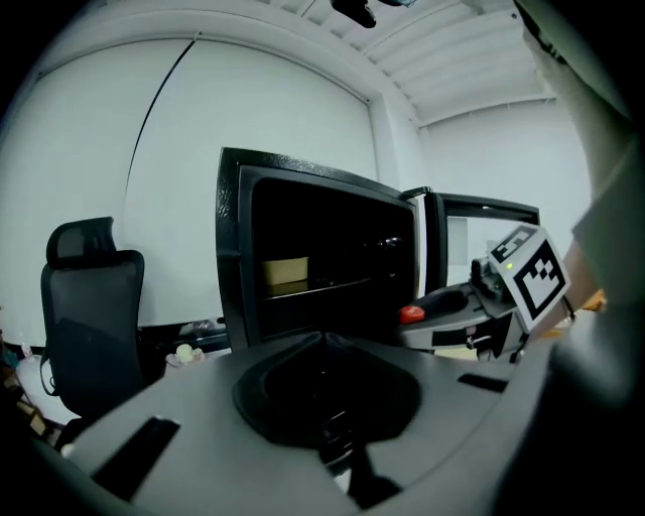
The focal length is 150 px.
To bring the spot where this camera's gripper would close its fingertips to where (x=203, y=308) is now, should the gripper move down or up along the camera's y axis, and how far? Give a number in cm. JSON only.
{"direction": "down", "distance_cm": 19.3}

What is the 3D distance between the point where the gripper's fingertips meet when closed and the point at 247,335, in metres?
0.104

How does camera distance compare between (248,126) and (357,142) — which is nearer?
(248,126)

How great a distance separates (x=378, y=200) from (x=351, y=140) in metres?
1.317

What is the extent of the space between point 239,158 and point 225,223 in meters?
0.072

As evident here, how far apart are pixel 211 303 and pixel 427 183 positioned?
8.462 feet

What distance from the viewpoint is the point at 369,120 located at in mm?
1324

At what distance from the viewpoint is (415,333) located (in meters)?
0.138

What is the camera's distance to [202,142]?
0.544 m

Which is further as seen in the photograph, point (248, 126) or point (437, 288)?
point (248, 126)

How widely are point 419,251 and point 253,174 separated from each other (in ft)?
1.187

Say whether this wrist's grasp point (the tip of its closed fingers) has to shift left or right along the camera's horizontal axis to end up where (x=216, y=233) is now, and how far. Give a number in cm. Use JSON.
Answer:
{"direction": "left", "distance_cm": 11.1}

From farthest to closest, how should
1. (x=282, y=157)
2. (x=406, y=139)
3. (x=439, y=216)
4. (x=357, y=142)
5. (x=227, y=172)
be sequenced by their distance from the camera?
1. (x=406, y=139)
2. (x=357, y=142)
3. (x=439, y=216)
4. (x=282, y=157)
5. (x=227, y=172)

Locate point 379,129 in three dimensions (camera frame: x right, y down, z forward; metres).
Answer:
(0.595, -1.352, 1.271)

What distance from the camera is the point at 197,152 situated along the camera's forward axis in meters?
0.539

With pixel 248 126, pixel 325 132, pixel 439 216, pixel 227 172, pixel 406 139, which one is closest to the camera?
pixel 227 172

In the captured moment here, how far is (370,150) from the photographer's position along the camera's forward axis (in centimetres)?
130.9

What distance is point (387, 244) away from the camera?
33.3 centimetres

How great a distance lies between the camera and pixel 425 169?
1721 millimetres

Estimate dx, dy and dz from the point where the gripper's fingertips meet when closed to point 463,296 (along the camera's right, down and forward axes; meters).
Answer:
(0.170, -0.003, 0.040)

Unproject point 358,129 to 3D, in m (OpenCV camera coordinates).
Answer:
(0.345, -1.252, 1.208)

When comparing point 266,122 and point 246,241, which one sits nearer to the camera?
point 246,241

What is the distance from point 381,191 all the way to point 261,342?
0.957 ft

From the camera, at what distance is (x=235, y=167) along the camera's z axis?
13.2cm

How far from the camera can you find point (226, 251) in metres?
0.134

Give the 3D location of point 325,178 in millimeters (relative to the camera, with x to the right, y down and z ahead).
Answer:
(3, -105, 189)

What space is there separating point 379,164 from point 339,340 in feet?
5.537
